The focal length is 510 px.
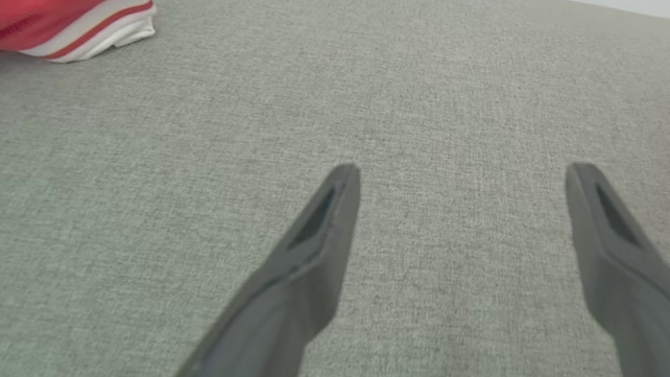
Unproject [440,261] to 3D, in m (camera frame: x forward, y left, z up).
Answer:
(0.196, -0.042, -0.029)

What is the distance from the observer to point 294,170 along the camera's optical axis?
0.750 feet

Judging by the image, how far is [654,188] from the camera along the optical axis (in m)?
0.219

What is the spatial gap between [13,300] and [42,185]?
0.168 ft

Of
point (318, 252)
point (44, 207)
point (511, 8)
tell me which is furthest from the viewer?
point (511, 8)

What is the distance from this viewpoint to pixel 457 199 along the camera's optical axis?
0.704ft

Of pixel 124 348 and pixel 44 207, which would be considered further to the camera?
pixel 44 207

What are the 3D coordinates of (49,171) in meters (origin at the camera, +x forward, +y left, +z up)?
(0.231, 0.112, 0.007)

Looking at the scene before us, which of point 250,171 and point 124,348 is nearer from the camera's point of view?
point 124,348

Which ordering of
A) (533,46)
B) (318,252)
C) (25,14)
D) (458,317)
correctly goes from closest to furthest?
(318,252), (458,317), (25,14), (533,46)

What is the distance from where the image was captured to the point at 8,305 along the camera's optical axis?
0.193 m

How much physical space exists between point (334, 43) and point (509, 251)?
17.2 cm

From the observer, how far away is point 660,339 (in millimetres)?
61

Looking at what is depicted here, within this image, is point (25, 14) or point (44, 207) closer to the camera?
point (44, 207)

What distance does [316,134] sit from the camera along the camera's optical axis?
9.62 inches

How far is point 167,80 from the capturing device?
0.273 metres

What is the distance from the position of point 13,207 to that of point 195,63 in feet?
0.360

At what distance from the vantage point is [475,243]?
7.87 inches

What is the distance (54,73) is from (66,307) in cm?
13.8

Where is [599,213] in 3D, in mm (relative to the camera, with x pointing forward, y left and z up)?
(82, -47, -5)

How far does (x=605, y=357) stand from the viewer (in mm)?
167

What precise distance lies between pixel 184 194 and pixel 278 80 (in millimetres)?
84

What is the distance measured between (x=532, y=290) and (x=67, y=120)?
0.708ft
